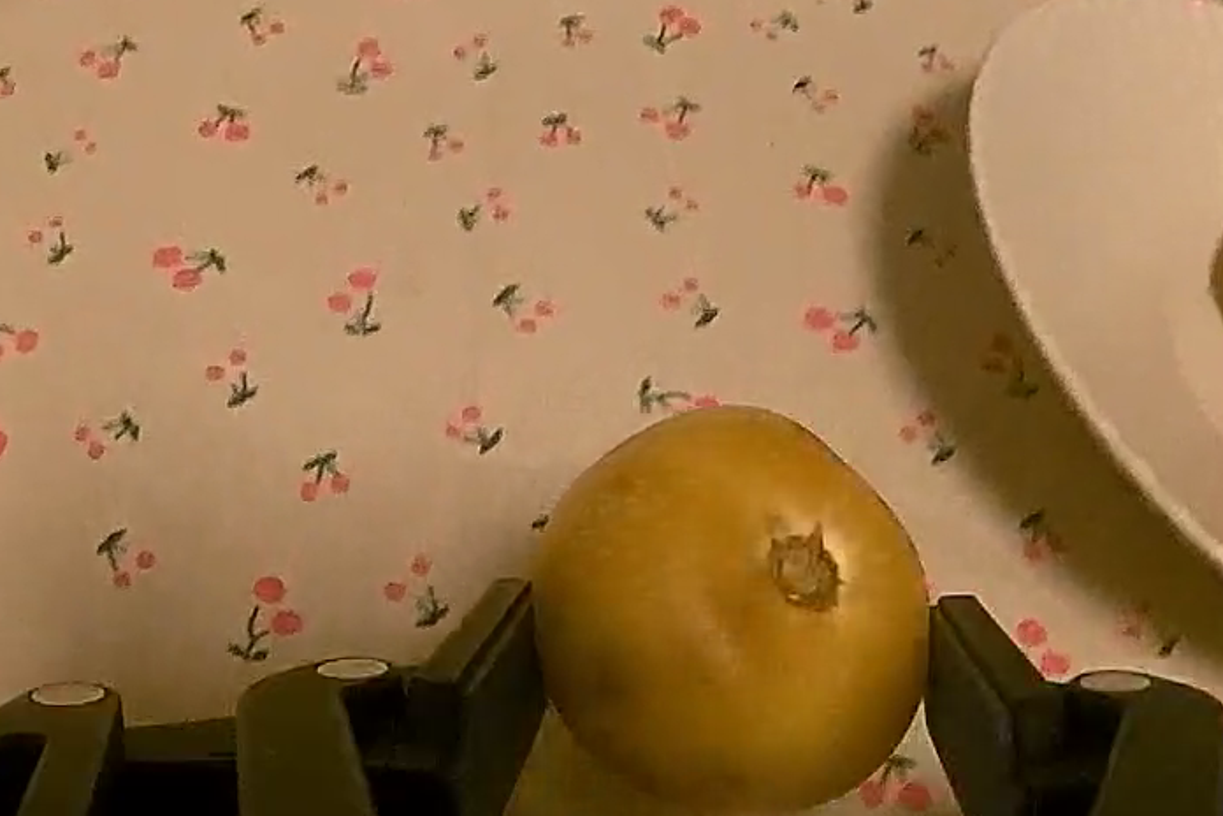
### Which direction of camera yaw, left or right, would take the white ribbed paper plate at (1127, 123) farther from the middle of the image?
left

### For a person standing where the camera is and facing the same way, which hand, right or left, is nearer to the white ribbed paper plate at (1127, 123)?
right

